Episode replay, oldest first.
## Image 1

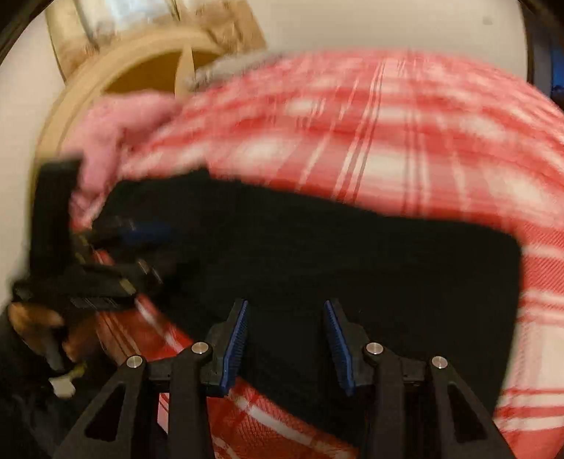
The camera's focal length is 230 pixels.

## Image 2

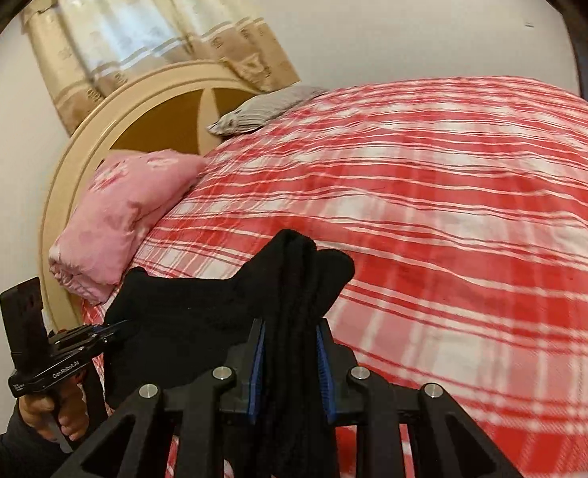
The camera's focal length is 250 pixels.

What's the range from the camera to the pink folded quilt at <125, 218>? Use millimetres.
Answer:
524 millimeters
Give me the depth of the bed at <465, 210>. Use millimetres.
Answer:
255 millimeters
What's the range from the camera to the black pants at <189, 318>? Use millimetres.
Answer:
182 millimeters
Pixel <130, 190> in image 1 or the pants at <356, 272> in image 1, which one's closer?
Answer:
The pants at <356, 272> in image 1
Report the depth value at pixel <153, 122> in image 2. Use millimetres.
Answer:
896 millimeters
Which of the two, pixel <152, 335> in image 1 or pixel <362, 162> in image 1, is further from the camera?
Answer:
Pixel <362, 162> in image 1
